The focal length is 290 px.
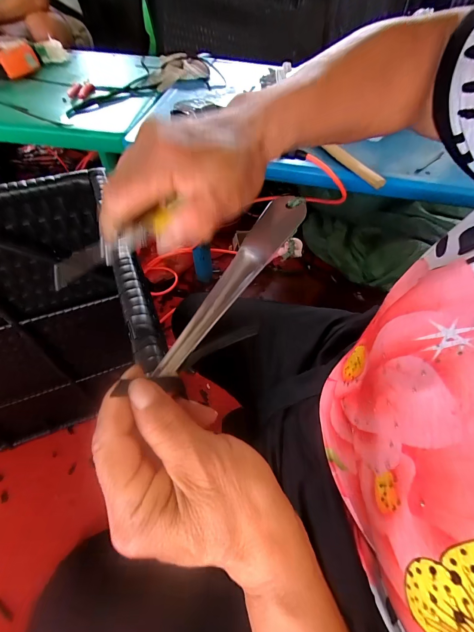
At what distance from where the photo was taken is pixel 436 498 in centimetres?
14.4

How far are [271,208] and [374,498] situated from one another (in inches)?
7.95

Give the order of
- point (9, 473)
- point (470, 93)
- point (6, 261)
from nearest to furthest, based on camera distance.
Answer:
1. point (470, 93)
2. point (6, 261)
3. point (9, 473)

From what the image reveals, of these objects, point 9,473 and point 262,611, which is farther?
point 9,473

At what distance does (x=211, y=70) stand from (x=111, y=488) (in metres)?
1.03

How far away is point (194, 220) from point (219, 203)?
17 millimetres

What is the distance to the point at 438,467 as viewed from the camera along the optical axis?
0.15m

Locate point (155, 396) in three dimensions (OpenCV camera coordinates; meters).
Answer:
(-0.040, 0.040, 0.144)

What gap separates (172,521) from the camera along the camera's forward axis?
0.12m

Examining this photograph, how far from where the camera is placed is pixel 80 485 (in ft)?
2.23

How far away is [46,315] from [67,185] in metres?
0.23

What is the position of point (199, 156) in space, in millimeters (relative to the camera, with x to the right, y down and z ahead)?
(-21, -88, 162)

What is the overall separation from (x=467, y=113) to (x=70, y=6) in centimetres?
190.2

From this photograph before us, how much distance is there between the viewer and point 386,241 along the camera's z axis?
1.01 m

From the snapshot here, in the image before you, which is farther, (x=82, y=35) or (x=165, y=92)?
(x=82, y=35)

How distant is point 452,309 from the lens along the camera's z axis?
182 millimetres

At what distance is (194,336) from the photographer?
0.20 metres

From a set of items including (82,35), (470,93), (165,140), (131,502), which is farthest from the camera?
(82,35)

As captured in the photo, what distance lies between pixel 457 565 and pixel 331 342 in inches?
10.08

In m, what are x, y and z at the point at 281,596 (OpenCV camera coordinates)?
(0.019, 0.118, 0.123)

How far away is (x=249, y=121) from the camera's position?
183 millimetres

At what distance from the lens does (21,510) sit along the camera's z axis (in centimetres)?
65.1
